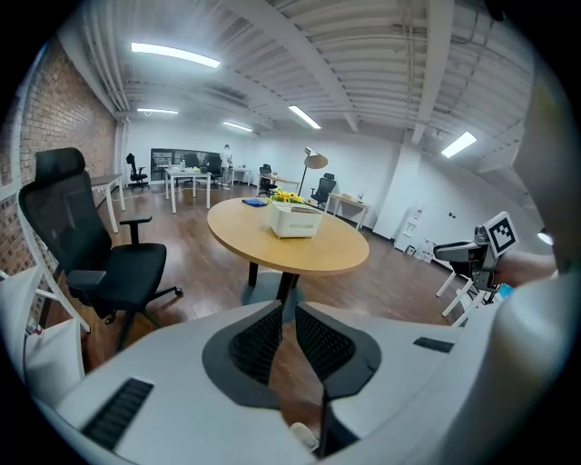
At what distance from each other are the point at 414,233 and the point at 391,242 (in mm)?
671

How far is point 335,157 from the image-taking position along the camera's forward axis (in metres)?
4.007

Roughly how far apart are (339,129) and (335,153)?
2.761 ft

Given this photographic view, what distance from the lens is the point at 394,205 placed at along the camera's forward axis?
3.178 metres

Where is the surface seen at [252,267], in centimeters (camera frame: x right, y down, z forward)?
(-32.1, 32.3, 110.9)

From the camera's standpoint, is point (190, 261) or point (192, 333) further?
point (190, 261)

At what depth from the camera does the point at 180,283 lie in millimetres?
1002

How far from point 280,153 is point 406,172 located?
4.386 meters

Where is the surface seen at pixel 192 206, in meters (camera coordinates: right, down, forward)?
(-2.192, -0.501, 2.637)

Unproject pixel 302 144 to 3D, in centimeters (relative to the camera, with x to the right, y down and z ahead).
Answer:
(42.9, -308.1, 453.2)

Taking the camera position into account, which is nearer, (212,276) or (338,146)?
(212,276)

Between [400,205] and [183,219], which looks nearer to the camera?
[183,219]

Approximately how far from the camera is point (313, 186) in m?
4.574

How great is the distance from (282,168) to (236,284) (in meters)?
4.903

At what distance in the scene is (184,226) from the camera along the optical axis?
188.4 centimetres

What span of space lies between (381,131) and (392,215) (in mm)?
2528

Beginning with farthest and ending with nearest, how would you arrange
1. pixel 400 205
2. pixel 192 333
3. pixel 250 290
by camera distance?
pixel 400 205
pixel 250 290
pixel 192 333

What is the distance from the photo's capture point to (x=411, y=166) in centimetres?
272.4

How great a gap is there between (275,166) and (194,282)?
5.215 meters

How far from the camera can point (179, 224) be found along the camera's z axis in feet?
6.168

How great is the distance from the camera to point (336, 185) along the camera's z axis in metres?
4.149

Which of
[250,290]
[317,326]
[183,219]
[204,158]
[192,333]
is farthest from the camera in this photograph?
[204,158]

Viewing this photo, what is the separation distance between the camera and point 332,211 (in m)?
4.298
